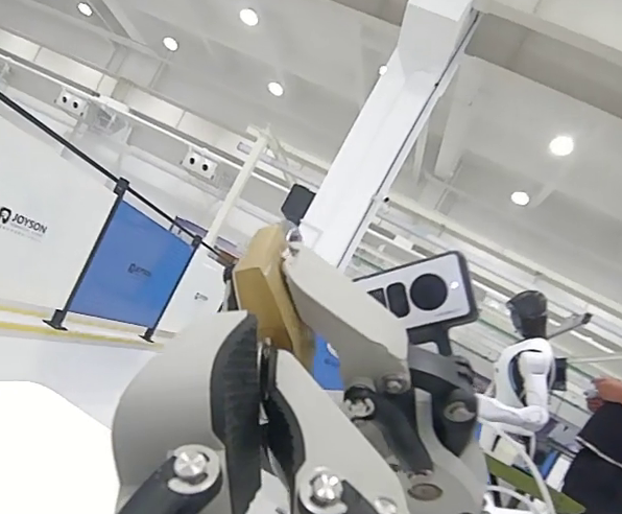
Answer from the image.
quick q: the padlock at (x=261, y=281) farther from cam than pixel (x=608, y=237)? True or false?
False
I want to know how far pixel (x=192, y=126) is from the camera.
7.23m
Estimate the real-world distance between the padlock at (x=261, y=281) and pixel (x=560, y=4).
5.78m
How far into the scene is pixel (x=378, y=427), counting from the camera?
0.19m
